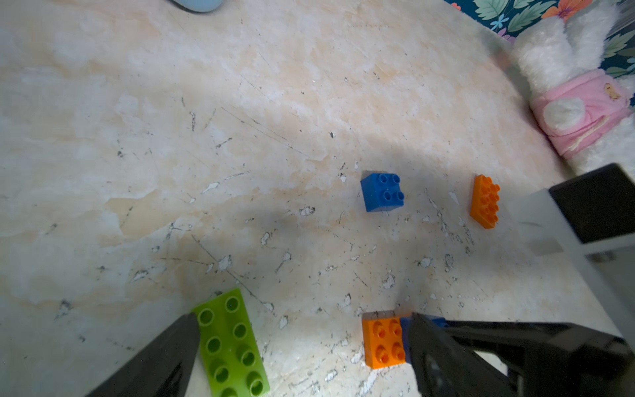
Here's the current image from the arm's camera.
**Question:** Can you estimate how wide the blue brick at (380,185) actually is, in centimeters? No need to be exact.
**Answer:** 4 centimeters.

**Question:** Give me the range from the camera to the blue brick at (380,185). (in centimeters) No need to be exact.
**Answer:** 21 centimeters.

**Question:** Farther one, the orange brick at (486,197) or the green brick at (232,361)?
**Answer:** The orange brick.

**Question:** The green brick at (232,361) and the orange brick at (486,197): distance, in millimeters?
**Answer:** 331 millimeters.

